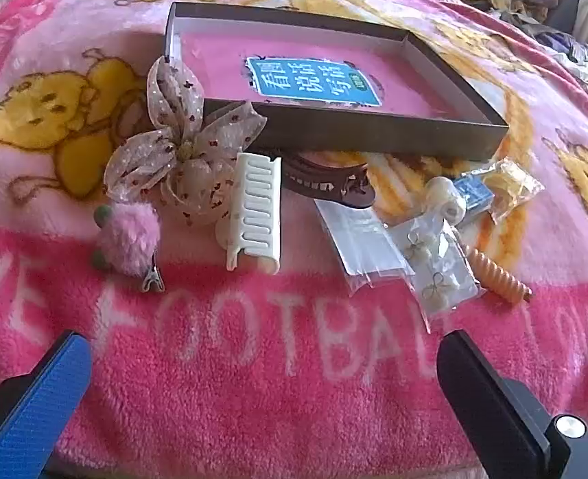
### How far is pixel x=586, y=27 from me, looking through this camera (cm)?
approximately 141.8 centimeters

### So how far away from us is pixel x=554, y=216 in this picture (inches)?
approximately 13.9 inches

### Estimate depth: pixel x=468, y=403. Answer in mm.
approximately 91 millimeters

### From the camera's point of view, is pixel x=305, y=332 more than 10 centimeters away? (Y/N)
Y

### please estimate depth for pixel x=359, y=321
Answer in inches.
approximately 9.6 inches

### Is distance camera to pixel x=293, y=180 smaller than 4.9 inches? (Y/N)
N

